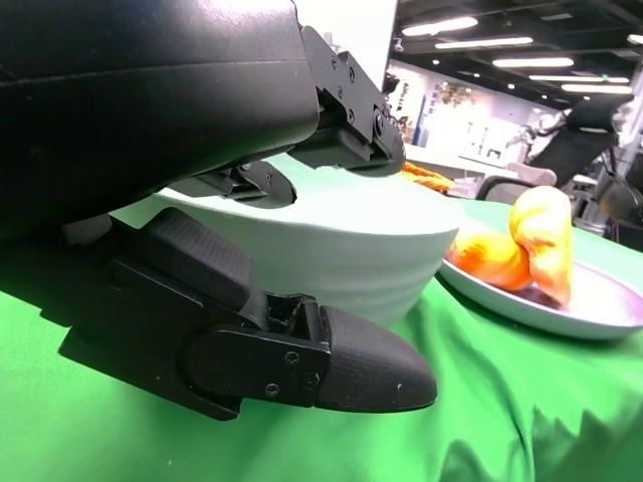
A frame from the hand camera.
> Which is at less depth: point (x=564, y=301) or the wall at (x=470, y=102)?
Point (x=564, y=301) is closest.
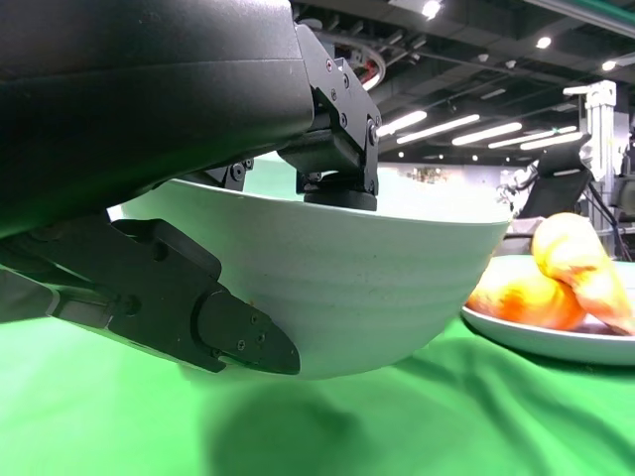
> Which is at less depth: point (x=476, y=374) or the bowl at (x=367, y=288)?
The bowl at (x=367, y=288) is closest.
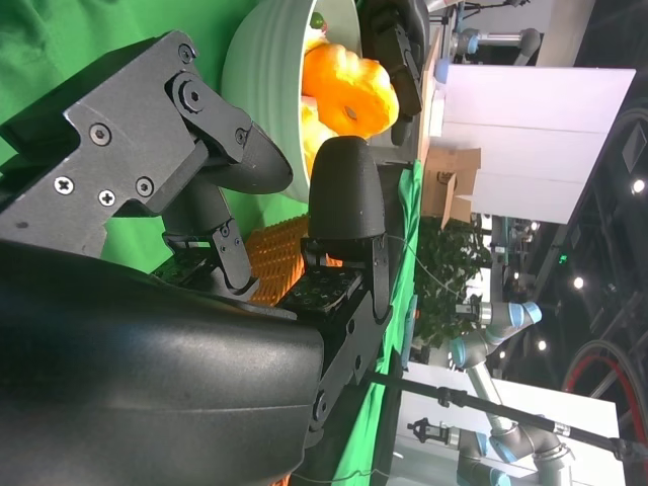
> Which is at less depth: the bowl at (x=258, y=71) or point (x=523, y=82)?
The bowl at (x=258, y=71) is closest.
